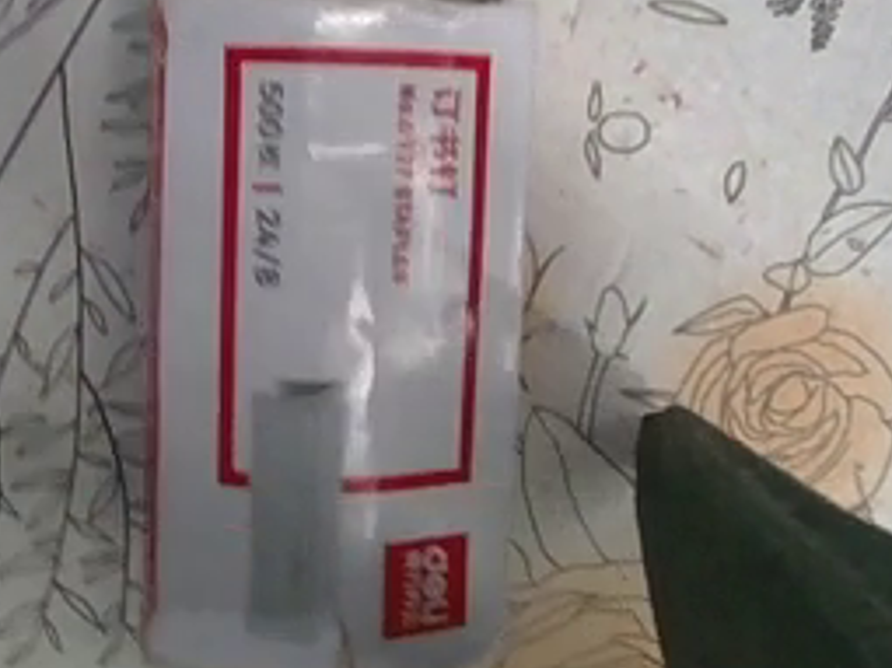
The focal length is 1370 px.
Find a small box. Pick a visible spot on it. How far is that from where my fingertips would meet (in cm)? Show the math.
Where the fingertips would meet: at (309, 433), depth ≈ 14.9 cm
Small box: at (341, 131), depth ≈ 12.9 cm
Ahead = object depth - fingertip depth = 12.9 - 14.9 = -2.0 cm
Right of the fingertips ≈ 0.4 cm
Down from the fingertips ≈ -3.1 cm
Straight-line distance = sqrt(ahead^2 + right^2 + down^2) = sqrt((-2.0)^2 + 0.4^2 + (-3.1)^2) = 3.7 cm
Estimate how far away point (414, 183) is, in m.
0.130
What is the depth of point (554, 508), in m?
0.154
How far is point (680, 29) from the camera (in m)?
0.147
